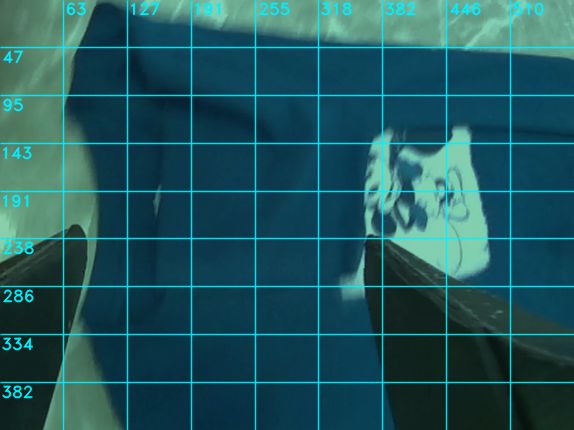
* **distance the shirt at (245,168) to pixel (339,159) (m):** 0.08
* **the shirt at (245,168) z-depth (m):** 0.37
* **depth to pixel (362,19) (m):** 0.46
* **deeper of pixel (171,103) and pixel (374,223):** pixel (374,223)
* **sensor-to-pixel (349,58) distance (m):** 0.44
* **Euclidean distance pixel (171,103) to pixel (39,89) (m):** 0.09
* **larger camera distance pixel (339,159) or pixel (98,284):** pixel (339,159)
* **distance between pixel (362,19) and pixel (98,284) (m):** 0.33
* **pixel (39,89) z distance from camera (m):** 0.31
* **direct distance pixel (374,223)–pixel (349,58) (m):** 0.14
